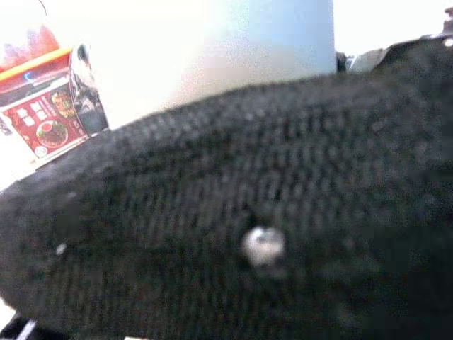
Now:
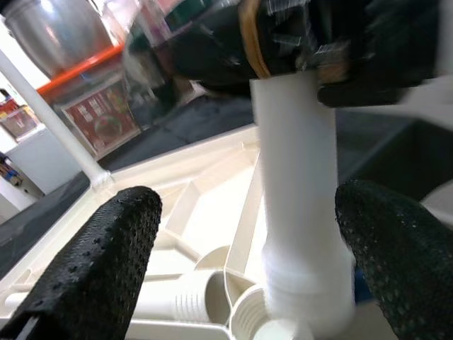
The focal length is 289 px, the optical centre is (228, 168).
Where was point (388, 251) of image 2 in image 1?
on the gripper
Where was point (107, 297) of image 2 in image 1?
on the gripper
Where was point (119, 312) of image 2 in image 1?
on the gripper
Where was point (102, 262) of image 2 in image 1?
on the gripper
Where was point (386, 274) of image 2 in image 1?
on the gripper
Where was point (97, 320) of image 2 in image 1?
on the gripper
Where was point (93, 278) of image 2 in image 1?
on the gripper
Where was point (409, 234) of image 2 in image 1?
on the gripper
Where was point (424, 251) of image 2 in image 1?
on the gripper
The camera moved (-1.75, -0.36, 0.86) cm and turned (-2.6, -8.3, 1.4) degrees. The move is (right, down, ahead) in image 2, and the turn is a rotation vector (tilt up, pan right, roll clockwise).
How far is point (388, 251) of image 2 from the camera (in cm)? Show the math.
Match in image 1: it moves with the camera, so can't triangulate
Depth ≈ 7.3 cm
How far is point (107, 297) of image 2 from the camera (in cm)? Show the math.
Match in image 1: it moves with the camera, so can't triangulate
Depth ≈ 6.3 cm
